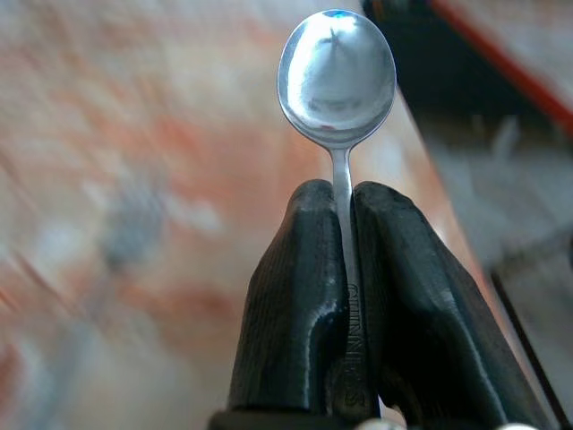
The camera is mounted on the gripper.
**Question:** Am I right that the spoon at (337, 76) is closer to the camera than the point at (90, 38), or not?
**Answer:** yes

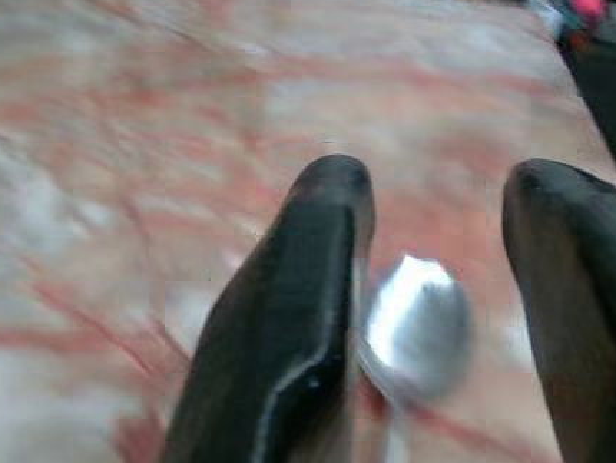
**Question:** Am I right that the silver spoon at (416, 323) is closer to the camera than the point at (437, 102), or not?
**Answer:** yes

